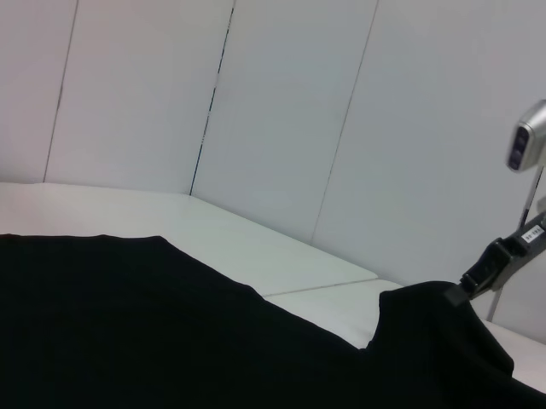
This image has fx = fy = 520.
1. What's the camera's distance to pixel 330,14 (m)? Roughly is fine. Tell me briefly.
Pixel 330,14 is at a depth of 1.11 metres.
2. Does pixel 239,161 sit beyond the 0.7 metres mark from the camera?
Yes.
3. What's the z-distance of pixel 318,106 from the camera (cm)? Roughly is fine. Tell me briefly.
Pixel 318,106 lies at roughly 112 centimetres from the camera.
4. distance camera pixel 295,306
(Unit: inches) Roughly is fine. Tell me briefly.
From the viewpoint of this photo, pixel 295,306 is 28 inches away.
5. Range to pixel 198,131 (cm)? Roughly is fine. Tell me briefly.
Relative to the camera, pixel 198,131 sits at a depth of 129 centimetres.
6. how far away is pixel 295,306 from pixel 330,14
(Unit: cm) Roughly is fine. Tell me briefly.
As the crow flies, pixel 330,14 to pixel 295,306 is 69 centimetres.
